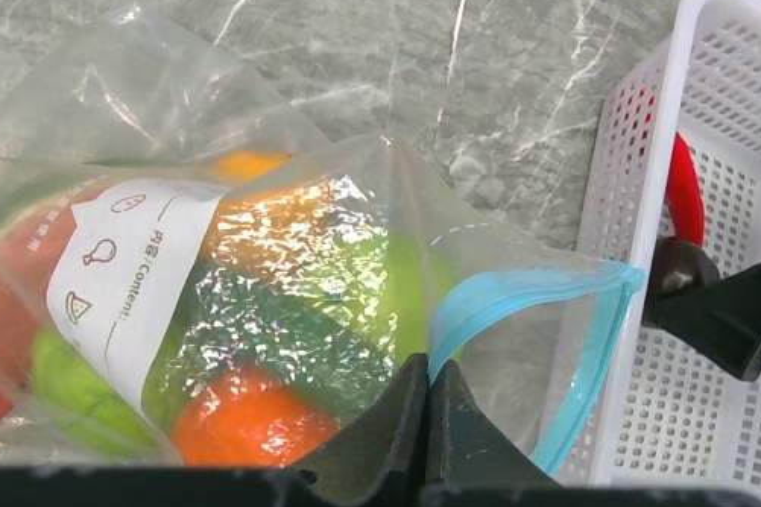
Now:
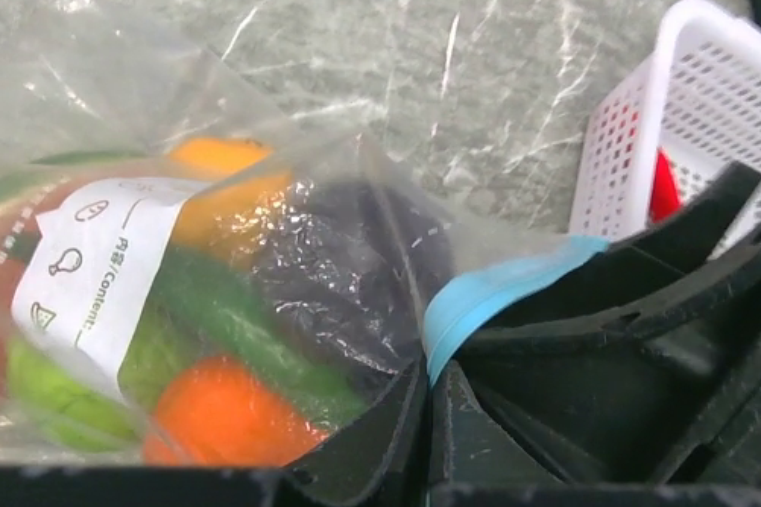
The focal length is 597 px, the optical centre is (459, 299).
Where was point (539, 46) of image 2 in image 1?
[552, 26]
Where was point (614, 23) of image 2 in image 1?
[632, 0]
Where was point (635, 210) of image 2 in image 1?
[651, 198]
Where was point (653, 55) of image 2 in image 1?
[673, 35]
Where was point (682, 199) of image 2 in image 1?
[702, 186]
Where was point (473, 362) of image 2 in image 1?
moved
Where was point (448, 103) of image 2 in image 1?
[455, 88]
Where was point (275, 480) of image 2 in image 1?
on the gripper
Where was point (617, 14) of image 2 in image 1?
out of view
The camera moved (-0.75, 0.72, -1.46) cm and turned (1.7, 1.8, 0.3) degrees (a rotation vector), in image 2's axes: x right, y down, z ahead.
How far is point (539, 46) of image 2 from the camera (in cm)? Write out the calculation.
In image 1: (552, 26)
Lens distortion: small
Without the rotation = (552, 26) rotated by (-1.7, -1.8, -0.3) degrees = (530, 48)
Disparity in x = 530 - 539 = -9 px, too small to triangulate
Depth by eye ~ 42.3 cm
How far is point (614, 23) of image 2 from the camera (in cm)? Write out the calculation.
In image 1: (632, 0)
Lens distortion: small
Without the rotation = (632, 0) rotated by (-1.7, -1.8, -0.3) degrees = (608, 23)
Disparity in x = 608 - 614 = -6 px, too small to triangulate
Depth by eye ~ 45.9 cm
